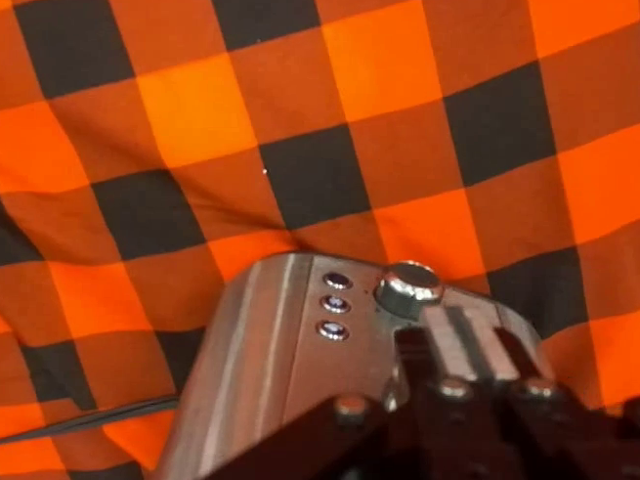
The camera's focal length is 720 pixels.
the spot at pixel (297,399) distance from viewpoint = 218 mm
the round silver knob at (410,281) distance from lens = 269 mm
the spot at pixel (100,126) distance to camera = 313 mm
